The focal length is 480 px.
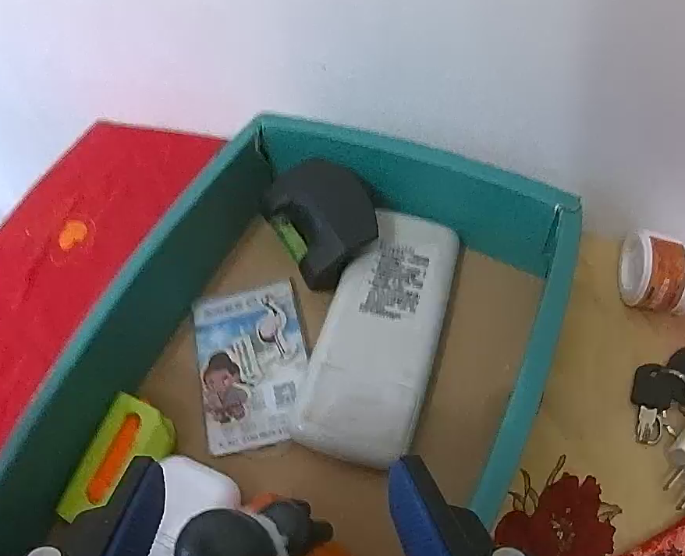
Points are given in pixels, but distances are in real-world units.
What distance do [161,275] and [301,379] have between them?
0.085 meters

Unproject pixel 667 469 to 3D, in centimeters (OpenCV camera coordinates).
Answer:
(16.2, 8.4, 18.0)

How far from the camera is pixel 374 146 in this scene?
0.784ft

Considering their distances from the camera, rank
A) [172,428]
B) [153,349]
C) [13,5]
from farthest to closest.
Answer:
[13,5] > [153,349] > [172,428]

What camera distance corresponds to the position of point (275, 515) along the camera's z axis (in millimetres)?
137

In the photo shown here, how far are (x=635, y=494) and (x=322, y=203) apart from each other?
0.679 feet

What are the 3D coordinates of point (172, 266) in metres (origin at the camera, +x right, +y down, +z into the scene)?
(-0.085, -0.007, 0.231)

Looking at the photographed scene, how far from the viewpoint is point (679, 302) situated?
0.206m

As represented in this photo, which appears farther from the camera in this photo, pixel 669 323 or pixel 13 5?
pixel 13 5

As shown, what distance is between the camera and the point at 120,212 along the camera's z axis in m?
0.311

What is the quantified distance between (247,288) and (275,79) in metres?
0.134

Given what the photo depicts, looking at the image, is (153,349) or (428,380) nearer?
(428,380)

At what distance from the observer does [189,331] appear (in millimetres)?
247

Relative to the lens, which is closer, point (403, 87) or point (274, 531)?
point (274, 531)

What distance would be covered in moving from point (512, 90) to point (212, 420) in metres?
0.219

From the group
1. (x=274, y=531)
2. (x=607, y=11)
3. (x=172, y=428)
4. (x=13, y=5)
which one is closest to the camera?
(x=274, y=531)

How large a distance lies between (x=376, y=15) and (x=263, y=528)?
0.756 ft

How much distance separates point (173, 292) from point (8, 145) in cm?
50.4

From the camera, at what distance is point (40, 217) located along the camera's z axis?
324 mm

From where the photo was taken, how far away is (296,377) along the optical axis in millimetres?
224

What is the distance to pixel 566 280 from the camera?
18.4 cm

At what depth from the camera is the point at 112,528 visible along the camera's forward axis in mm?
72

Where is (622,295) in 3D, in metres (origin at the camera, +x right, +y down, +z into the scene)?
(0.154, 0.004, 0.231)
